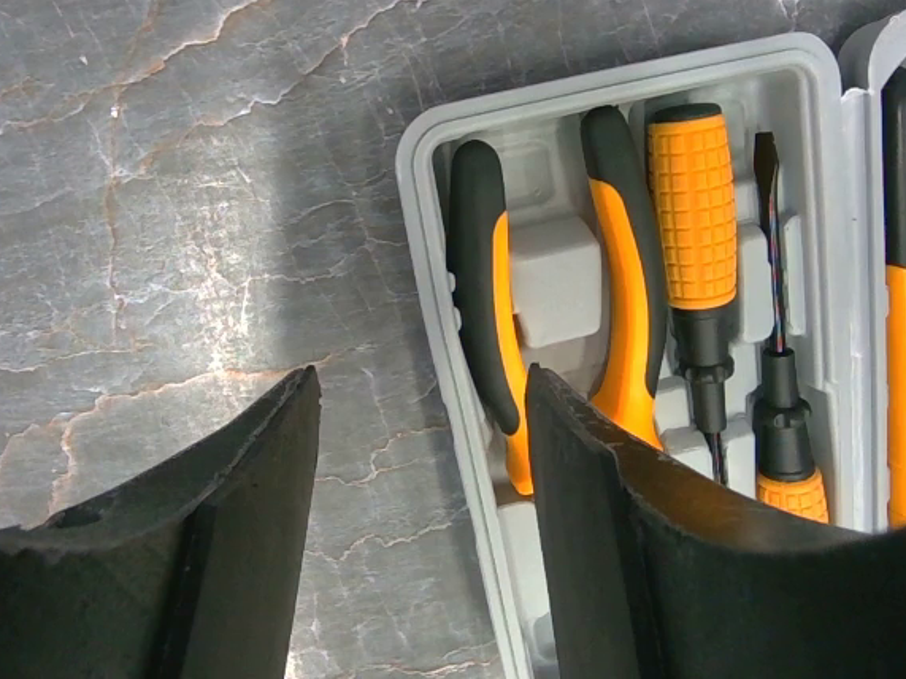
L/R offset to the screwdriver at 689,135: 7.0cm right
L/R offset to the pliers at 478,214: 1.4cm right
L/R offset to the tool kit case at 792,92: 10.0cm right
